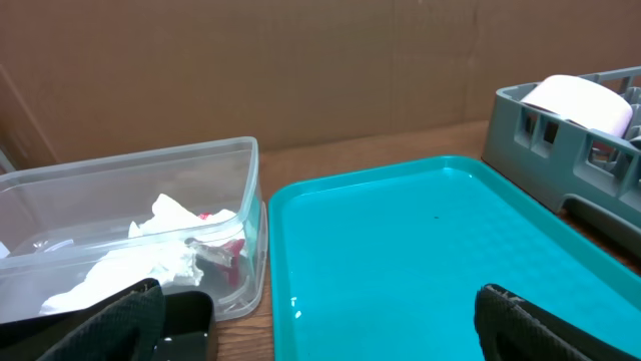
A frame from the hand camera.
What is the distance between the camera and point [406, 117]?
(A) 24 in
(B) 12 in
(A) 24 in
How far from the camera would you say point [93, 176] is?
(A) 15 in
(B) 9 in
(A) 15 in
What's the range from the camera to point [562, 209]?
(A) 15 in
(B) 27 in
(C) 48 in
(A) 15 in
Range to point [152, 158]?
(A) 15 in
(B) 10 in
(A) 15 in
